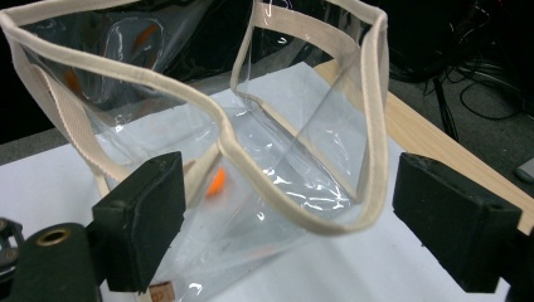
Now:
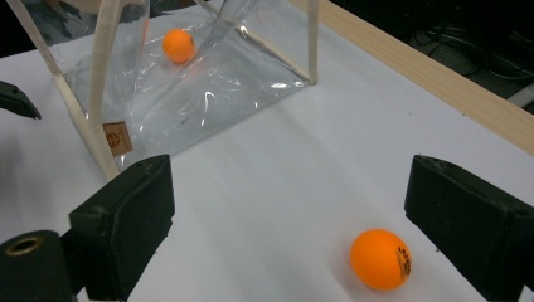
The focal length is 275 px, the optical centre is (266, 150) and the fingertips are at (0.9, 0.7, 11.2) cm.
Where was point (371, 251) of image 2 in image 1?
out of view
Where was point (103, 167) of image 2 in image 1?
out of view
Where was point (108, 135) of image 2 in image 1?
[154, 294]
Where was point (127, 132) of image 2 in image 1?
[172, 286]
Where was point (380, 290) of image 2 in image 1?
out of view
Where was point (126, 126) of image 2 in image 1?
[172, 283]
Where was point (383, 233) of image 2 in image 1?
out of view
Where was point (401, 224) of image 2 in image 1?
out of view
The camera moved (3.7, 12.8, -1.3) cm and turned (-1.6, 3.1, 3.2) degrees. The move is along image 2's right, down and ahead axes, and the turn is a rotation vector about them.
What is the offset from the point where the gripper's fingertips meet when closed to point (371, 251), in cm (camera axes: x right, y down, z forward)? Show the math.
In image 1: out of view, so can't triangulate
Depth: about 18.0 cm
Right of the camera: about 7.0 cm
Down from the camera: about 6.7 cm
From the fingertips = (right, down, depth) - fingertips = (7.0, 6.7, 18.0) - (0.9, 0.7, 11.2) = (6.1, 6.0, 6.8) cm
Is that point where the fingertips would close? no
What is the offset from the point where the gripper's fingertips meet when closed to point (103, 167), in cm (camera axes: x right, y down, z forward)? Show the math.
In image 1: out of view, so can't triangulate
Depth: about 24.5 cm
Right of the camera = (x - centre x) * depth / focal length = (103 - 266) * 24.5 / 275 = -14.5 cm
Down from the camera = (y - centre y) * depth / focal length = (167 - 150) * 24.5 / 275 = 1.5 cm
From the fingertips = (right, down, depth) - fingertips = (-14.5, 1.5, 24.5) - (0.9, 0.7, 11.2) = (-15.4, 0.8, 13.3) cm
Is that point where the fingertips would close? no
